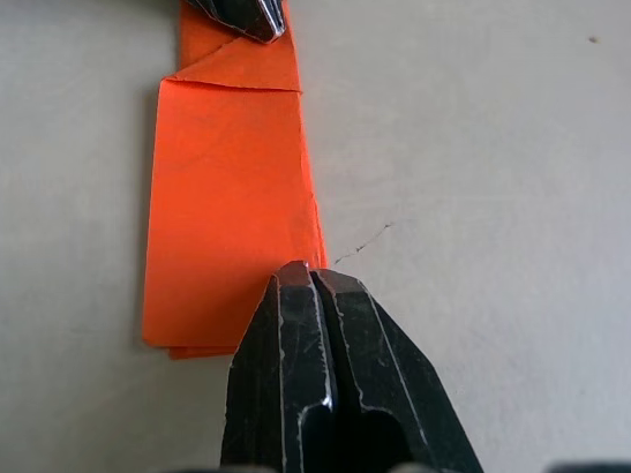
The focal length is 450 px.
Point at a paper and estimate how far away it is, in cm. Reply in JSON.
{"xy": [232, 208], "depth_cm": 11.2}
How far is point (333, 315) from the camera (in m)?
0.073
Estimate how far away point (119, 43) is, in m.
0.140
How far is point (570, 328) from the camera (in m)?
0.116
